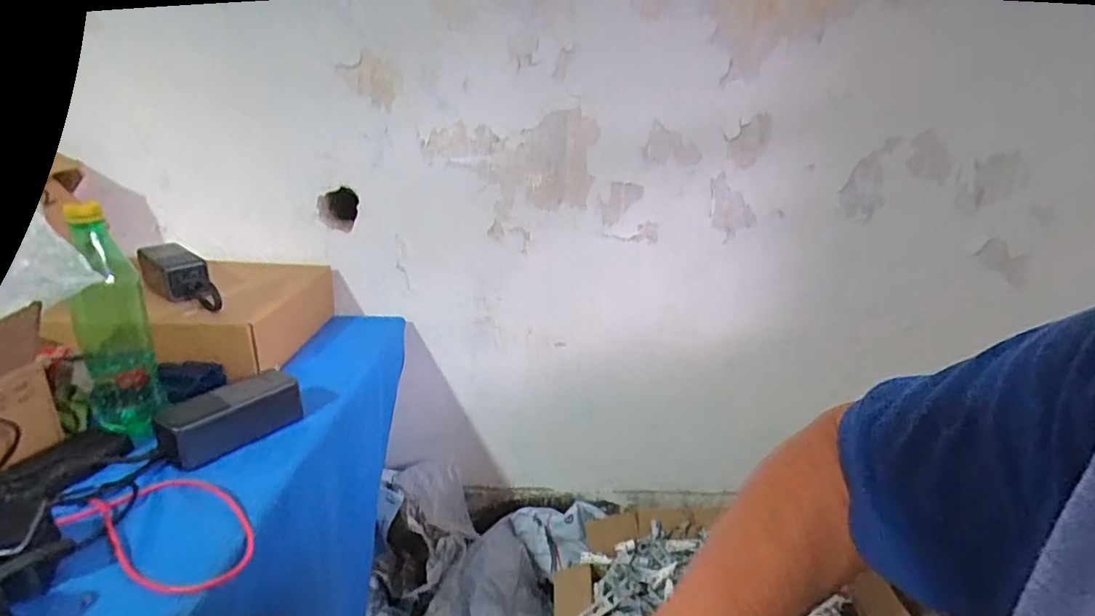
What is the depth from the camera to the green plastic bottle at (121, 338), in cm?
58.5
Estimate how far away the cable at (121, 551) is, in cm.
47.0
